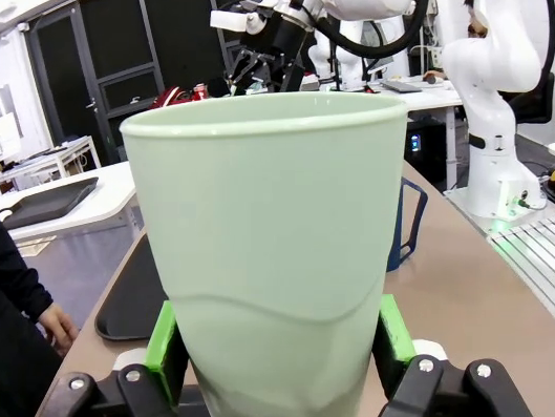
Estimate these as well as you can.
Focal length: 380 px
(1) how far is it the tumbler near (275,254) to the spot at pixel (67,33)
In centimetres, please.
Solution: Looks like 538.3 centimeters.
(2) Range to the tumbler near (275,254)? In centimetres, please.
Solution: 7.9 centimeters from the camera.
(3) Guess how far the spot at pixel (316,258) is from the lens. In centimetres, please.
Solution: The spot at pixel (316,258) sits about 8.1 centimeters away.
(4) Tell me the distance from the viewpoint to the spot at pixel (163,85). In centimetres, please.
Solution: That's 448.2 centimeters.
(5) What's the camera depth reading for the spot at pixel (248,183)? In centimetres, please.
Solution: 7.2 centimeters, roughly.
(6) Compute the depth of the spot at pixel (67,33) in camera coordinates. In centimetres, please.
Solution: I'd estimate 408.5 centimeters.
